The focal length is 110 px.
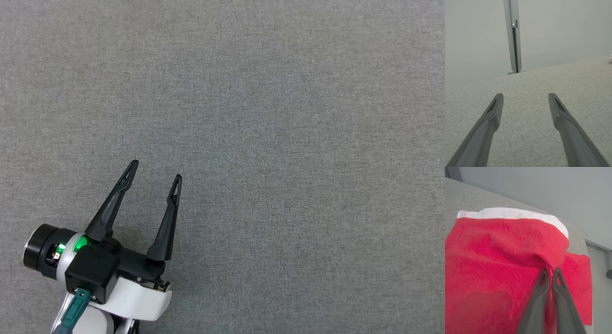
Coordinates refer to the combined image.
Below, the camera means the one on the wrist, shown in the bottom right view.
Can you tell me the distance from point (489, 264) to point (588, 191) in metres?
0.51

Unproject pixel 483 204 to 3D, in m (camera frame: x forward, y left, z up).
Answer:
(0.261, 0.090, 0.093)

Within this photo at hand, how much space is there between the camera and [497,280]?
0.14 metres

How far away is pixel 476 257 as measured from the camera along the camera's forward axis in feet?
0.49

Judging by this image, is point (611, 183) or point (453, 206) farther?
point (611, 183)

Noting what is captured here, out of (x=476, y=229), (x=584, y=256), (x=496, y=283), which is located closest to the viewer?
(x=496, y=283)

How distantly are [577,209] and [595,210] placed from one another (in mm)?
89

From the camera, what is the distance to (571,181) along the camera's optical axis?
0.45 m

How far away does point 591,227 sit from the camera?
2.012 feet

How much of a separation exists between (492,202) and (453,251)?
159mm

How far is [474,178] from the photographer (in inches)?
22.06

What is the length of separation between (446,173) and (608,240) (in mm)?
893

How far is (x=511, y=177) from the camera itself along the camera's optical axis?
20.18 inches

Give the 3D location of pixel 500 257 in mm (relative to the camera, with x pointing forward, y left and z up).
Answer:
(148, 34, -9)

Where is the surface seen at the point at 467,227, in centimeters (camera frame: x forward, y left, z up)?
(17.9, 8.4, 3.1)

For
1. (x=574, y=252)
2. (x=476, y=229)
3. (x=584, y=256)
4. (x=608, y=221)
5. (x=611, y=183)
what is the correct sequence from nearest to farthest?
(x=476, y=229), (x=584, y=256), (x=574, y=252), (x=611, y=183), (x=608, y=221)

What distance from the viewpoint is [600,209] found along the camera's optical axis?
514 mm

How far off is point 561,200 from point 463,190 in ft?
1.33

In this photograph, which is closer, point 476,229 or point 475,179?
point 476,229

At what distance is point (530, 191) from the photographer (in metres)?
0.55

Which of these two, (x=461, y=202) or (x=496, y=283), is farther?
(x=461, y=202)

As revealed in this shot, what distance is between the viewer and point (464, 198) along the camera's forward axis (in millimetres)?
257
